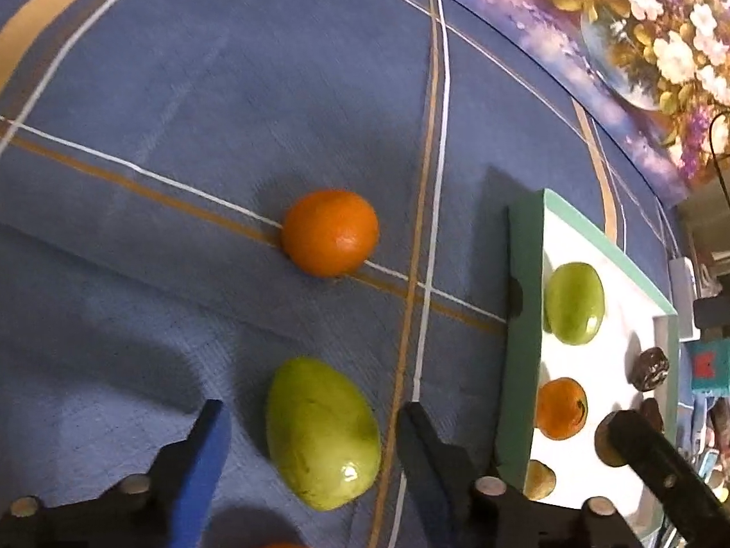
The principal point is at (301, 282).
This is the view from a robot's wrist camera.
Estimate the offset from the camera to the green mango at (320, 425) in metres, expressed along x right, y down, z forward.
(0.003, 0.037, 0.117)
